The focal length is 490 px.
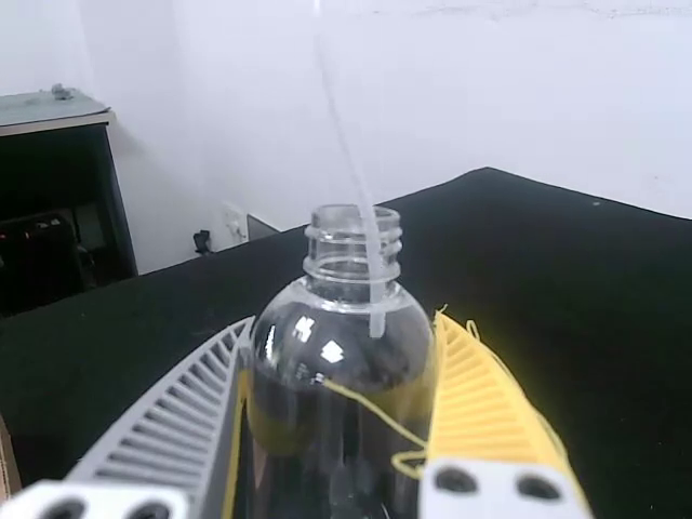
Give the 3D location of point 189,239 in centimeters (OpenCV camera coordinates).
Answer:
(-52.8, -7.5, 165.3)

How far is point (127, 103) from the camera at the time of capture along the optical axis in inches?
57.76

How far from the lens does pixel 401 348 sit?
113mm

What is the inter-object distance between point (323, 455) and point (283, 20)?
1.04 meters

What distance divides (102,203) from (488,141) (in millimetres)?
1188

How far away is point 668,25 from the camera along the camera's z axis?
0.52 meters

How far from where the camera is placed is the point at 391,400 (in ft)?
0.36

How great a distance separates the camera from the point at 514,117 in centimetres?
68.3

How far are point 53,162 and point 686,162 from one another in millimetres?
1450

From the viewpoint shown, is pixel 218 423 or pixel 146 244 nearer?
pixel 218 423

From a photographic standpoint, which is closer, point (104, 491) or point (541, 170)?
point (104, 491)

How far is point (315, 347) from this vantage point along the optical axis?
0.363 ft

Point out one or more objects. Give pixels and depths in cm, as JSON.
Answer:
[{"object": "bottle", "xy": [336, 373], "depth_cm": 10.8}]

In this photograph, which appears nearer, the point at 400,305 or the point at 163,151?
the point at 400,305

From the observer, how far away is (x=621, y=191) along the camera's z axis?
607 mm

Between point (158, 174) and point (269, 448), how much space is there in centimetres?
158.0

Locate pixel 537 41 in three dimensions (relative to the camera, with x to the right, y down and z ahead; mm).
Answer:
(245, -281, 627)

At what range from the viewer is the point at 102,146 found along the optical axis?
141.1 centimetres
